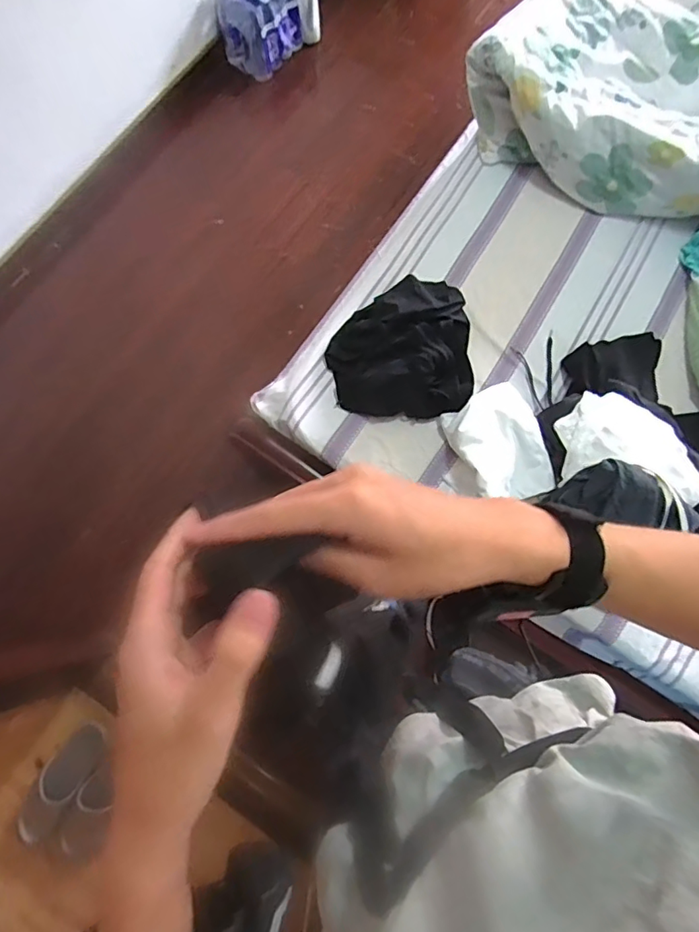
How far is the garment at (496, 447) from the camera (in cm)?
105.9
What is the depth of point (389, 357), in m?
1.093
